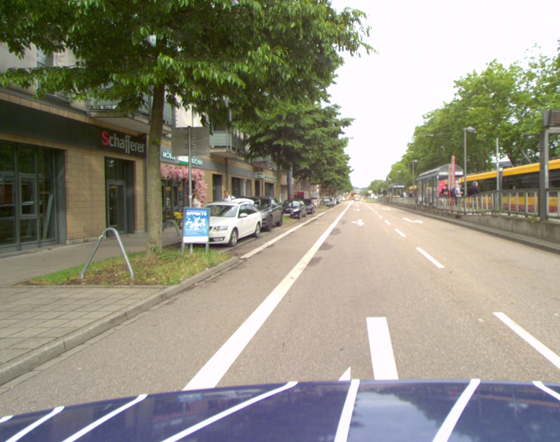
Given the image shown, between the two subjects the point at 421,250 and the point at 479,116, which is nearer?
the point at 421,250

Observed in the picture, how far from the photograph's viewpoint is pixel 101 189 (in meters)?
14.1

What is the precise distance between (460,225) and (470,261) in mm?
8145

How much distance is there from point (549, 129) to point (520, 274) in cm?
514

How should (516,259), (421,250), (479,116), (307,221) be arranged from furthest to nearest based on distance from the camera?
(479,116) > (307,221) > (421,250) > (516,259)

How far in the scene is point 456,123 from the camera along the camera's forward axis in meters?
48.8

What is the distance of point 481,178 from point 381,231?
62.9 ft

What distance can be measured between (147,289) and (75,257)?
16.9 feet

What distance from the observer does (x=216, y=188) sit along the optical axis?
2504 cm

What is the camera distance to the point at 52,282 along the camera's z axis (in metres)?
7.92

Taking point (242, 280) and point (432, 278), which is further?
point (242, 280)

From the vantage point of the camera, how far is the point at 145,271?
27.3 ft

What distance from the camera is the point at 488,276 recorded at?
20.9 ft

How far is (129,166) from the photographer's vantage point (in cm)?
1592

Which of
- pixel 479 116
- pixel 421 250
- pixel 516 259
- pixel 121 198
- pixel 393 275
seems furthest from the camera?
pixel 479 116

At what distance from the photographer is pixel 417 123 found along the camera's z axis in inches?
2224

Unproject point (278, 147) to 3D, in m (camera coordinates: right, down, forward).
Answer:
(0.16, -4.87, 23.58)

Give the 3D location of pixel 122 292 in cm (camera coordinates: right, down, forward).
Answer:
(-261, 122, 700)

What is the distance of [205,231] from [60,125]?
5963 mm

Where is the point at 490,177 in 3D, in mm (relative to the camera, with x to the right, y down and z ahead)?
(17601, -3541, 26447)

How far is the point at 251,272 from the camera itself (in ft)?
28.8

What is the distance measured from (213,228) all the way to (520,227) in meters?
9.82

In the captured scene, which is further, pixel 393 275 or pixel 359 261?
pixel 359 261
